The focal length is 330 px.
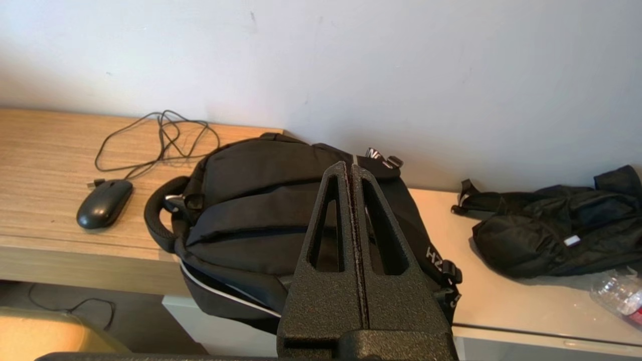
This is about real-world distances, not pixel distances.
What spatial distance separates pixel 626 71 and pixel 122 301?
5.639ft

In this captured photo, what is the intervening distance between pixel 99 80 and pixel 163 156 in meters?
0.236

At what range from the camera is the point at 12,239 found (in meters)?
0.604

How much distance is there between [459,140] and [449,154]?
47mm

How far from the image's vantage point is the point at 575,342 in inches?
23.99

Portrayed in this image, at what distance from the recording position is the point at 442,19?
55.4 cm

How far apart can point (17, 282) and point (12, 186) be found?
107.6cm

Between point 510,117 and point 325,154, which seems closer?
point 325,154

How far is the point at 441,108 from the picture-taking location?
0.681 m

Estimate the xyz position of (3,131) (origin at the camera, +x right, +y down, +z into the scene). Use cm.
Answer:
(-75.1, -12.8, 76.3)

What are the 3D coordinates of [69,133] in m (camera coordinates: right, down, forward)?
(-0.587, -0.121, 0.753)

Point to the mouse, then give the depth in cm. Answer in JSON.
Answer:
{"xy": [105, 203], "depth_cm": 58.9}

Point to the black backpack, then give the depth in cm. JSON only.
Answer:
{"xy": [281, 210], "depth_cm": 45.5}

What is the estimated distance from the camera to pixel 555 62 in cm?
58.4

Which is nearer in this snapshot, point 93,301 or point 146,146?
point 146,146

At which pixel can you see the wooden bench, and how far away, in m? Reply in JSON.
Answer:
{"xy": [35, 150], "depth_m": 0.722}

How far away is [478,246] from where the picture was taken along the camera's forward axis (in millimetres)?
711

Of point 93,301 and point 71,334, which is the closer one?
point 71,334

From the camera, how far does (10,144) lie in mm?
735

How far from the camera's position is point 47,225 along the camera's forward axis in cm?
61.0
